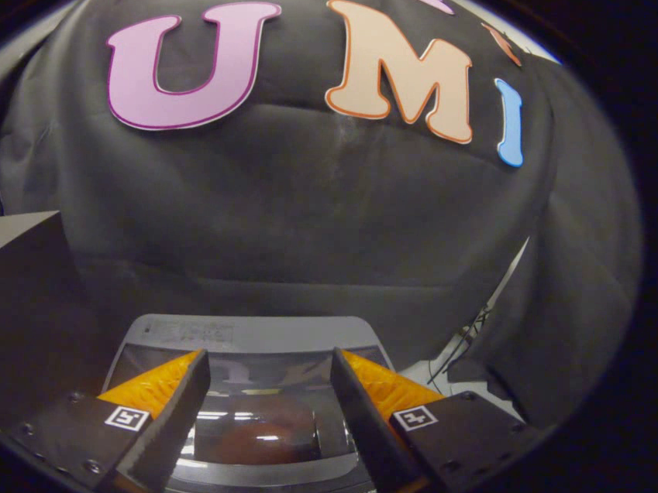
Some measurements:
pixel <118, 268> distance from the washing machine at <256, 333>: 36 cm
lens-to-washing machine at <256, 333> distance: 32 cm
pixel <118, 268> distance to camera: 40 cm
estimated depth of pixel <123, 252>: 39 cm
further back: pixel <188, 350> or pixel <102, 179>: pixel <102, 179>
